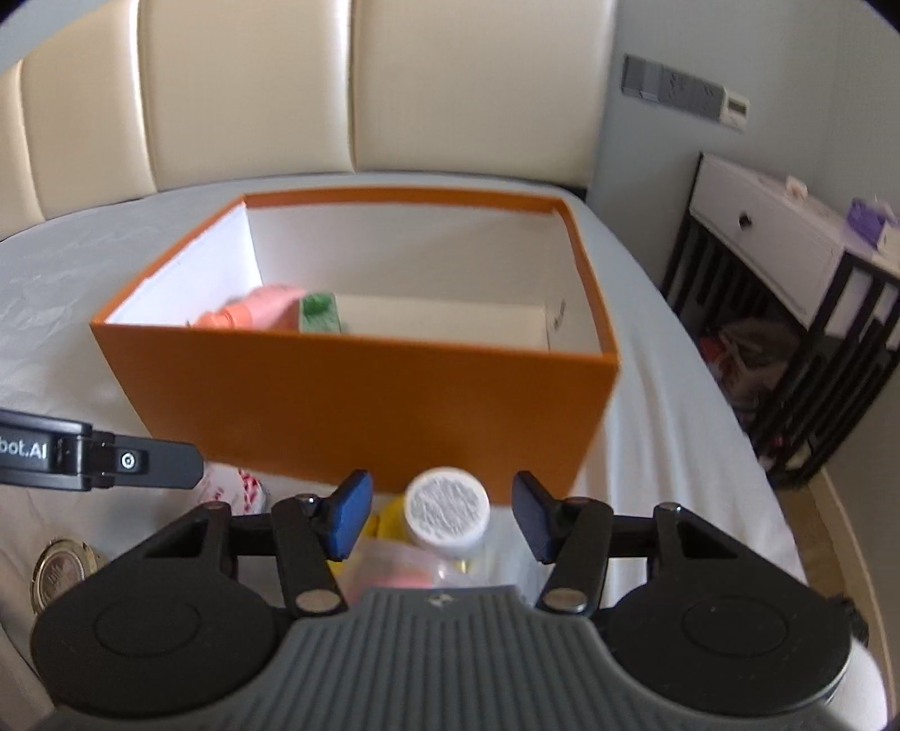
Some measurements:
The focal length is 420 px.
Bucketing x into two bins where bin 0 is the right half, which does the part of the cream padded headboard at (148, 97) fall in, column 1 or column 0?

Column 1

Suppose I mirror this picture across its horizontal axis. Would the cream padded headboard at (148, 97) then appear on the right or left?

Left

